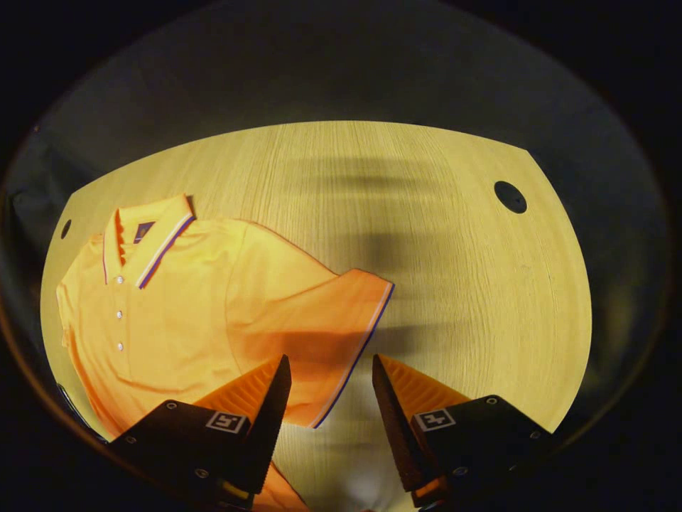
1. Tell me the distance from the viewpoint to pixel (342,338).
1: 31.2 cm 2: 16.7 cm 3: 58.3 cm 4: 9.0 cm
2
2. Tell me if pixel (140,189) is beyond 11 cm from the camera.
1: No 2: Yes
2
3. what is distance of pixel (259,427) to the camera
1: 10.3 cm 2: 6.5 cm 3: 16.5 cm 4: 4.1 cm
2
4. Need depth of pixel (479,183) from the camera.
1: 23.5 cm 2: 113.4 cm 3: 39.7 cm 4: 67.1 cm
1
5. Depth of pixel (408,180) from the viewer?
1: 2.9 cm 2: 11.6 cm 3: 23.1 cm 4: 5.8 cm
3
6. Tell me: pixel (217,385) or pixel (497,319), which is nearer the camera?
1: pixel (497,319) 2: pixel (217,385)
2
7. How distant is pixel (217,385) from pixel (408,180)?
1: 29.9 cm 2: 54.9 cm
1
